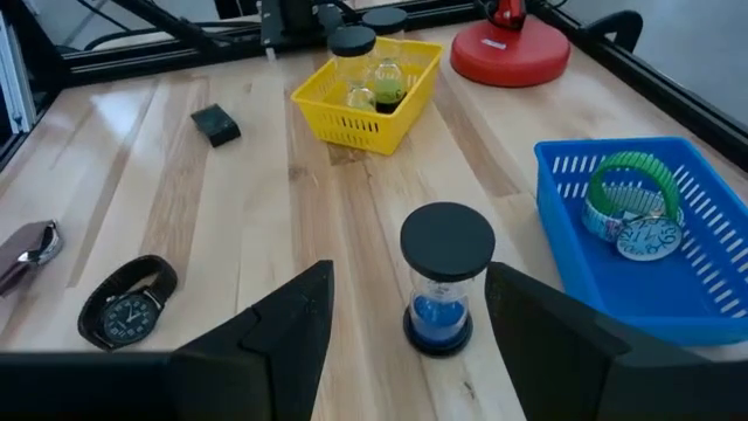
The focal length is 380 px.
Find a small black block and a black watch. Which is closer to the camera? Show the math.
Small black block: at (216, 124), depth ~ 42.3 cm
Black watch: at (124, 301), depth ~ 25.6 cm
Depths: 25.6 < 42.3
Answer: black watch
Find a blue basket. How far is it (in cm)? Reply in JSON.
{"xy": [690, 297], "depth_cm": 25.4}
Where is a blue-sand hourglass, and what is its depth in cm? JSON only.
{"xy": [445, 278], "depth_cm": 17.5}
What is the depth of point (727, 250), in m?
0.24
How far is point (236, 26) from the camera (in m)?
0.63
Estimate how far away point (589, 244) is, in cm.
29.0
